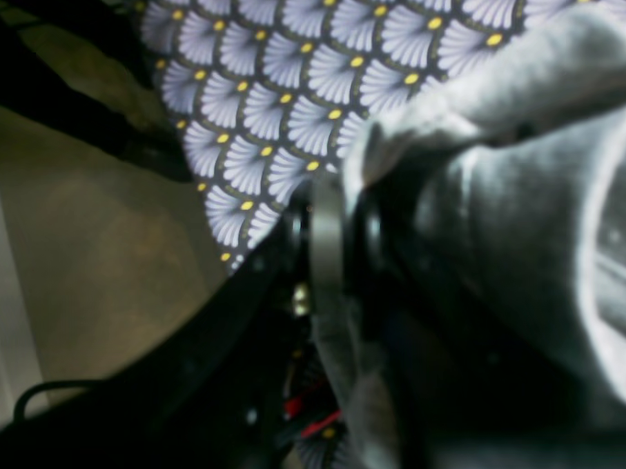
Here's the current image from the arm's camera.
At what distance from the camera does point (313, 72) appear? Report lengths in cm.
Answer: 17.7 cm
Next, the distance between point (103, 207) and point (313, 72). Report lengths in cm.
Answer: 108.5 cm
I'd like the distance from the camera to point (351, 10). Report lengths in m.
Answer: 0.173 m
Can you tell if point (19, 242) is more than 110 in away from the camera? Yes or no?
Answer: no
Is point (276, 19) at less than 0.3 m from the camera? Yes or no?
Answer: yes
